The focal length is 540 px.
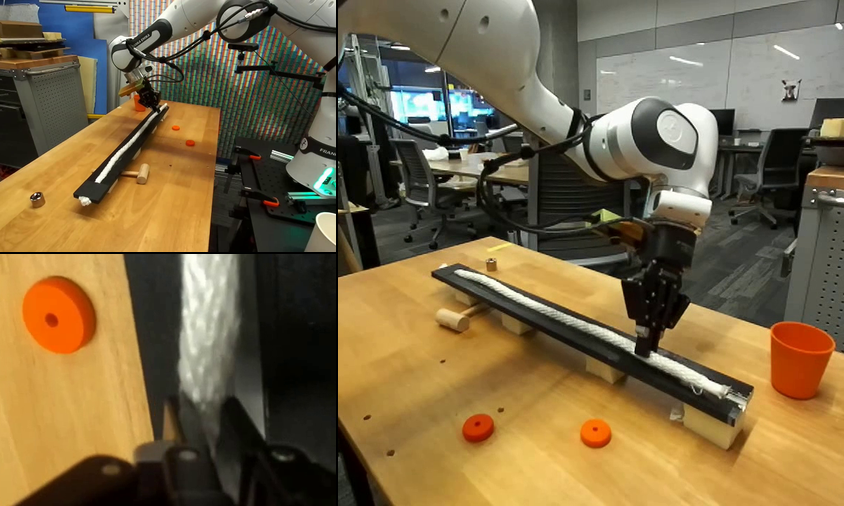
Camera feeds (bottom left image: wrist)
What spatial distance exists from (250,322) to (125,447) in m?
0.150

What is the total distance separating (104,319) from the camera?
10.16 inches

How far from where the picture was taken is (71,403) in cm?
29.6

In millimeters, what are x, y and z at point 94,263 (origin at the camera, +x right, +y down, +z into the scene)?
(-34, -54, 245)

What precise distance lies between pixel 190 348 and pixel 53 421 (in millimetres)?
172

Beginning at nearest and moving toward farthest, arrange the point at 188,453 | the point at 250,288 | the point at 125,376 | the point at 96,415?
the point at 188,453 → the point at 250,288 → the point at 125,376 → the point at 96,415

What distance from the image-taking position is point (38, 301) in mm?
256

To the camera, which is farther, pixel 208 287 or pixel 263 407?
pixel 263 407

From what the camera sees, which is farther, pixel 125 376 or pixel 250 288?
pixel 125 376

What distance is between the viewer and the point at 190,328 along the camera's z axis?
0.154 m

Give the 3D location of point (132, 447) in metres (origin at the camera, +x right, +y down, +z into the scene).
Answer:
(-0.020, 0.037, 0.294)

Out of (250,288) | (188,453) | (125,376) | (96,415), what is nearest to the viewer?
(188,453)

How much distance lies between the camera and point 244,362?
172mm

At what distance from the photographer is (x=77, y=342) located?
259 mm

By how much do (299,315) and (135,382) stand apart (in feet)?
0.411

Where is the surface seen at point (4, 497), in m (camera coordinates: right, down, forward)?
(-0.115, 0.083, 0.370)

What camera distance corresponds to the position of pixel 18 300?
274 mm

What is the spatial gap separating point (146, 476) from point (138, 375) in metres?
0.141

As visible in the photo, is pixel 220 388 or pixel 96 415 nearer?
pixel 220 388

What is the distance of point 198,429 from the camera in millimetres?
155

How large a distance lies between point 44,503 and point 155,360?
0.085 m

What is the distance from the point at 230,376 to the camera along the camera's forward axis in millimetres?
162

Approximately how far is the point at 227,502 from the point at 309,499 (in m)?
0.016
